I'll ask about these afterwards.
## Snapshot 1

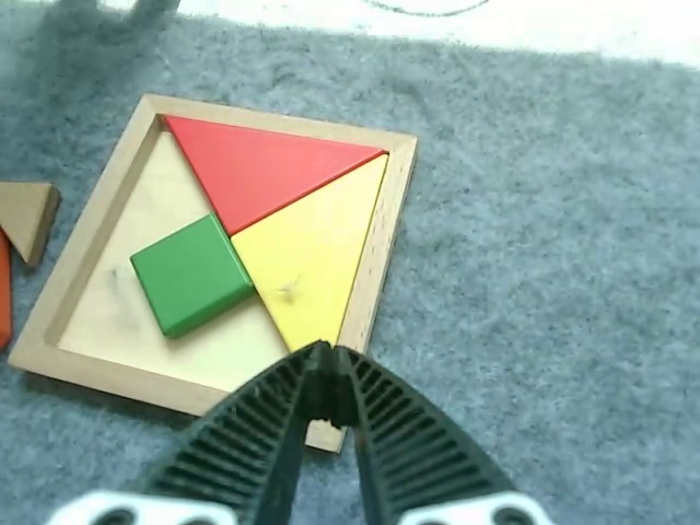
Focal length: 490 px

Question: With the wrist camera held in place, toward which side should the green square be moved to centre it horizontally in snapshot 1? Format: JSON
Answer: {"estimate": "right"}

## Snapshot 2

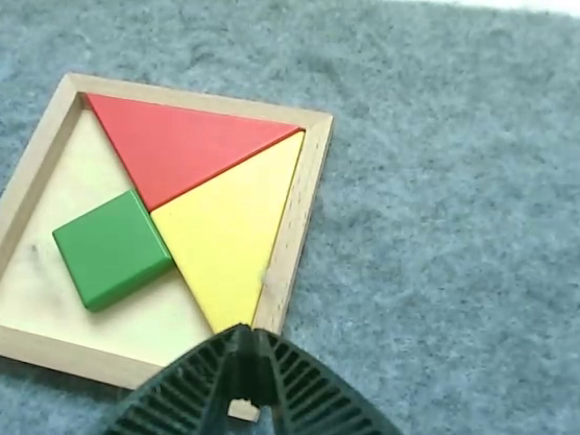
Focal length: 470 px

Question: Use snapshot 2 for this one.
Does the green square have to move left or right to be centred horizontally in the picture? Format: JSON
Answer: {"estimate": "right"}

